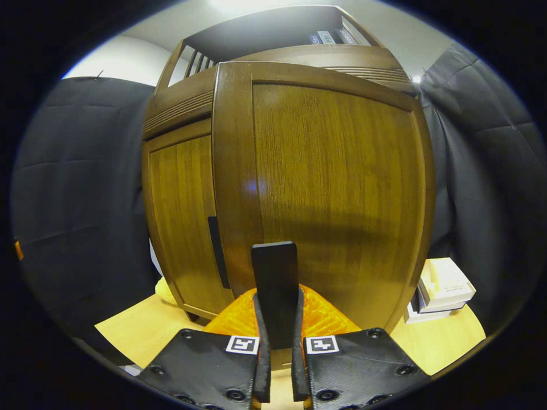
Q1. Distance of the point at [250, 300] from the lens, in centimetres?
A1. 10.9cm

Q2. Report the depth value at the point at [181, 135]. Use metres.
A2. 0.295m

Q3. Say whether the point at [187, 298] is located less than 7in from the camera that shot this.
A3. no

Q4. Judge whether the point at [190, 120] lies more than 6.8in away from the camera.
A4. yes

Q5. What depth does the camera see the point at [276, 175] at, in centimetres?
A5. 15.2cm

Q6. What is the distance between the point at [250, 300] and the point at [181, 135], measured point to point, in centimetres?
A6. 33.3cm

